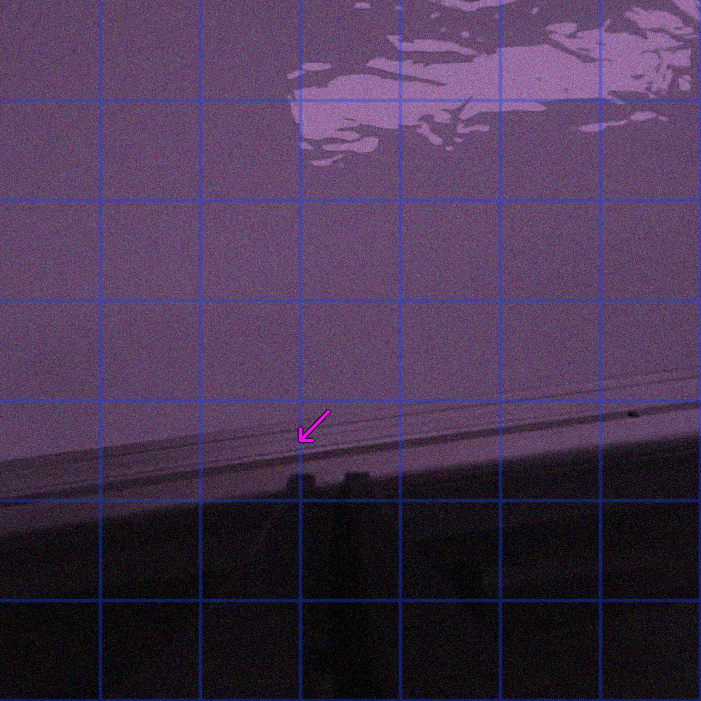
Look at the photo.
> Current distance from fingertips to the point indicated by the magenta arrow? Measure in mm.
65 millimetres
